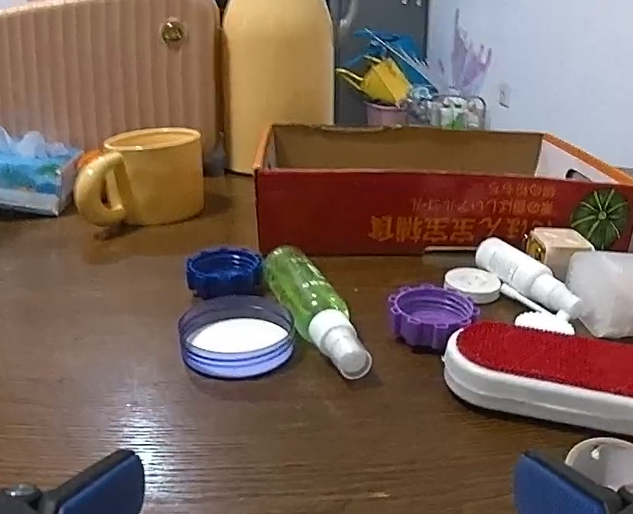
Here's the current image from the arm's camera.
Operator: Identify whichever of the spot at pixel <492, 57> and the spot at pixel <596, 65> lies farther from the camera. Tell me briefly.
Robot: That's the spot at pixel <492, 57>.
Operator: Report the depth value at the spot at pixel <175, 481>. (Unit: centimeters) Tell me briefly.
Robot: About 23 centimetres.
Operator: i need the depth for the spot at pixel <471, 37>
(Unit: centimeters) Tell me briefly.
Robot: 236 centimetres, roughly.
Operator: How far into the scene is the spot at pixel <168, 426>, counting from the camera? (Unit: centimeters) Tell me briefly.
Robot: Depth: 27 centimetres.
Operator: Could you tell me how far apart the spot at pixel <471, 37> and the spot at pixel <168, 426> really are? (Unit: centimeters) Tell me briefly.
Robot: 245 centimetres or so.
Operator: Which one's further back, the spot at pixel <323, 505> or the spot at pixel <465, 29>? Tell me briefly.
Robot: Looks like the spot at pixel <465, 29>.
